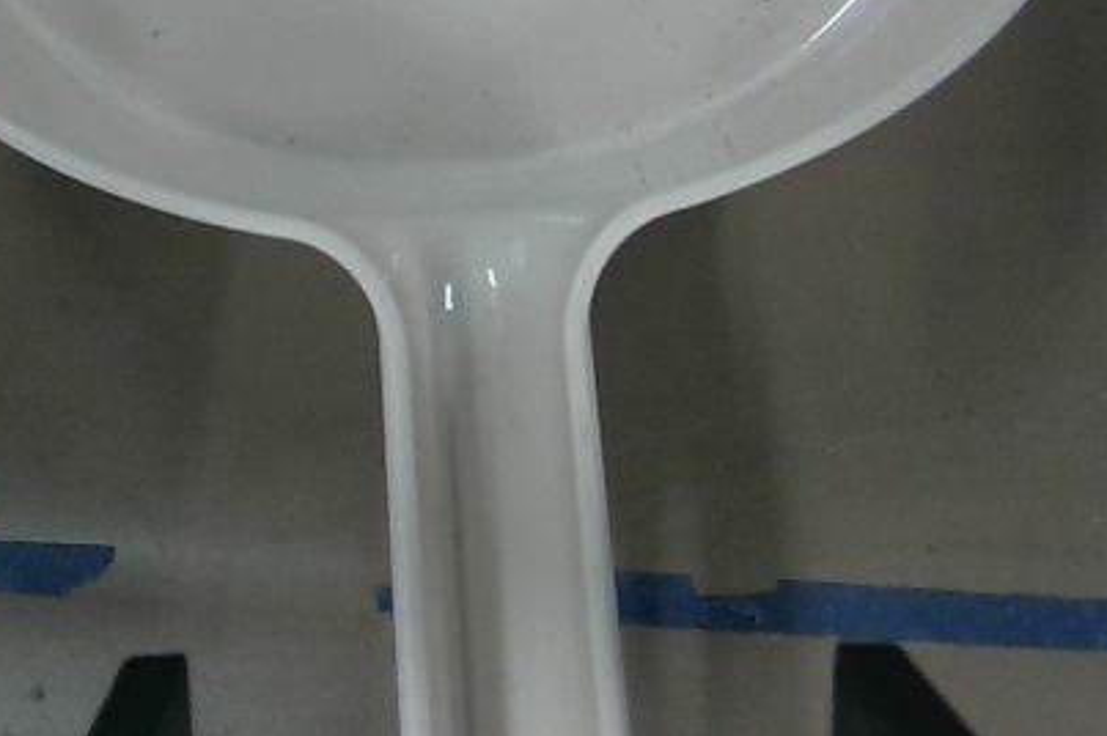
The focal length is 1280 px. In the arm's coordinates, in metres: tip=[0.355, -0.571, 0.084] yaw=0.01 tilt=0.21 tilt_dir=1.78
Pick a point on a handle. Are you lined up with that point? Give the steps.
Handle: pixel (490, 487)
Where the gripper would land: (501, 678)
Error right in the image ≈ -0.001 m
Error up in the image ≈ 0.024 m
Image right, in the arm's axes = (cos(yaw), sin(yaw)) = (cos(0.01), sin(0.01)) = (1.000, 0.010)
Image up, in the arm's axes = (-sin(yaw), cos(yaw)) = (-0.010, 1.000)
Move = error right × image right + error up × image up = -0.001 × (1.000, 0.010) + 0.024 × (-0.010, 1.000) = (-0.001, 0.024) m
Goal = tip + move = (0.355, -0.571) + (-0.001, 0.024) = (0.354, -0.547) m
Distance to move = √((-0.001)² + 0.024²) = 0.024 m
Lined up (within 0.02 m)? 0.024 ≥ 0.02, so no
